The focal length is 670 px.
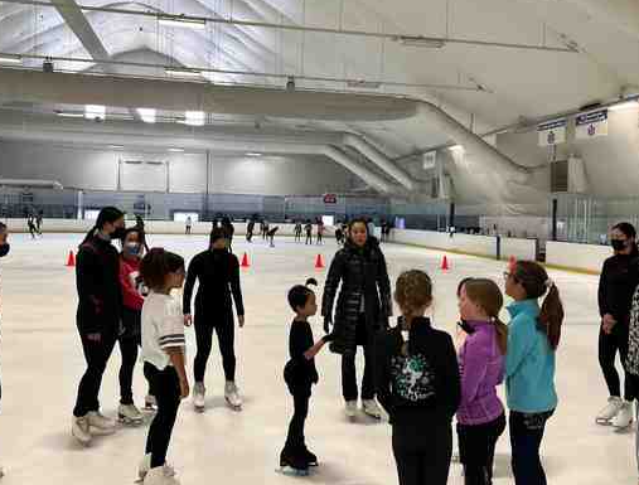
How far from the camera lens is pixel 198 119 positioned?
3378 centimetres

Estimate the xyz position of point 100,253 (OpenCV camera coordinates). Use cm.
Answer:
(-142, 7, 433)

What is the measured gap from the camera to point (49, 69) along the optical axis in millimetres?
21209

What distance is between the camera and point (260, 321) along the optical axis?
9607mm

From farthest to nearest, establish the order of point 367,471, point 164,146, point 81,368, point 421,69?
point 164,146
point 421,69
point 81,368
point 367,471

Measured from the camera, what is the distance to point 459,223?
31.6 metres

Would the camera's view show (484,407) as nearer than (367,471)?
Yes

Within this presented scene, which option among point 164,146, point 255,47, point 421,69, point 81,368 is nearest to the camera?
point 81,368

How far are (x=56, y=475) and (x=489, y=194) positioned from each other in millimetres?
25909

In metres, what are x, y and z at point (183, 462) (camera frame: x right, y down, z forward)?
(-0.84, 1.36, 4.20)

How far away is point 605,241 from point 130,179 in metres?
31.0

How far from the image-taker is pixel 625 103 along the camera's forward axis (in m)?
16.7

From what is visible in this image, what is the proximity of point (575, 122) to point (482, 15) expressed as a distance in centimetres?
521

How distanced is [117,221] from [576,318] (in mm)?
8262

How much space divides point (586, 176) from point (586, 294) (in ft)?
26.6

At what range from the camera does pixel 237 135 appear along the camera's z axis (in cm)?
3588

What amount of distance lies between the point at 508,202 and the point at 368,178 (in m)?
11.9

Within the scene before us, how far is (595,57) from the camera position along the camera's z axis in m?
15.8

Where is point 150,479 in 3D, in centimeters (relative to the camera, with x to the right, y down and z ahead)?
(-90, 126, 363)

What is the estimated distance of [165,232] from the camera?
37.9m

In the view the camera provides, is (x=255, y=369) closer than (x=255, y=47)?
Yes

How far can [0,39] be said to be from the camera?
2332 centimetres
